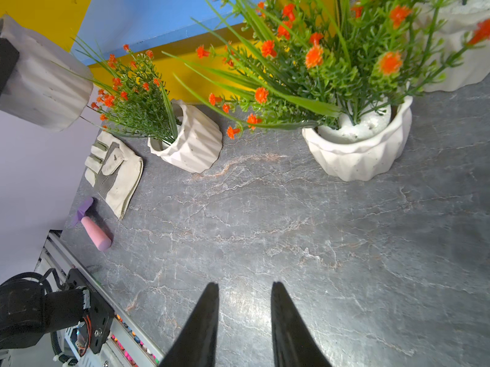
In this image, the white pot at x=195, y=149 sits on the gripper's left.
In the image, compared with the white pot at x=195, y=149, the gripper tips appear lower.
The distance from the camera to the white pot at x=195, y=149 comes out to 29.4 cm.
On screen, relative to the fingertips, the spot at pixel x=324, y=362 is lower.
